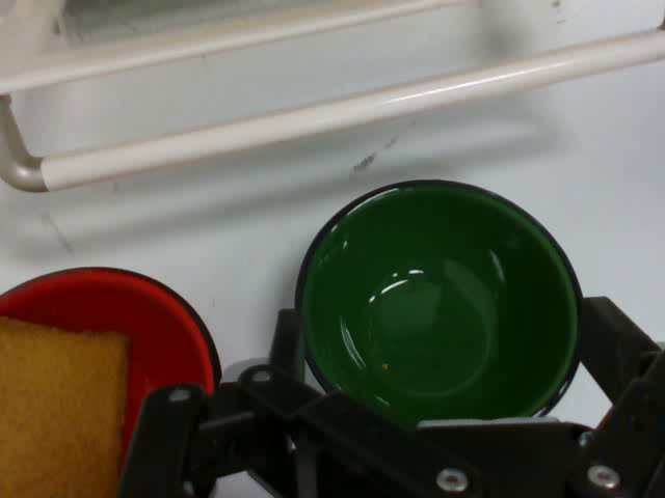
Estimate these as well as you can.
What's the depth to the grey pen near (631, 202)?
Grey pen not visible.
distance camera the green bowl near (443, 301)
Approx. 38.3 cm.
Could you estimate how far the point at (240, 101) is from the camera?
Approx. 45.7 cm.
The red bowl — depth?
Approx. 35.0 cm.
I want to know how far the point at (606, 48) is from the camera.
Approx. 31.4 cm.
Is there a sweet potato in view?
No.
